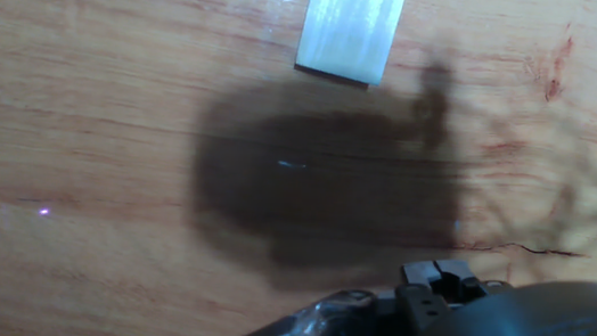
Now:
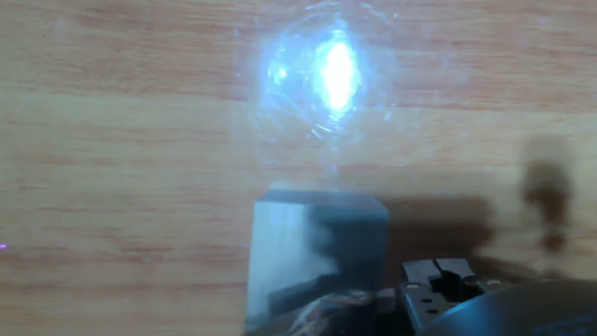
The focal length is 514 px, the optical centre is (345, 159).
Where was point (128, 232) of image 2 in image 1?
out of view
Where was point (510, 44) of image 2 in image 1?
out of view
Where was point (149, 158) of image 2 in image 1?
out of view
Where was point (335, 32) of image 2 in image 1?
out of view
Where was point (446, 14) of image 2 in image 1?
out of view
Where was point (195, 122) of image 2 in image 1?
out of view
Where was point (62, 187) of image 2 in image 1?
out of view
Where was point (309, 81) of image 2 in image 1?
out of view
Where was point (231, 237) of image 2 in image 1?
[270, 5]
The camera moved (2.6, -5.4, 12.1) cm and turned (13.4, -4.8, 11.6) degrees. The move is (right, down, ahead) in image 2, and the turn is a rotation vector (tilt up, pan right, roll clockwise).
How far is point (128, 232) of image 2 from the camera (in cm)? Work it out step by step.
In image 1: out of view, so can't triangulate
Depth by eye ≈ 27.6 cm
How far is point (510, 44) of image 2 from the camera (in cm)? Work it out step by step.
In image 1: out of view, so can't triangulate
Depth by eye ≈ 27.5 cm
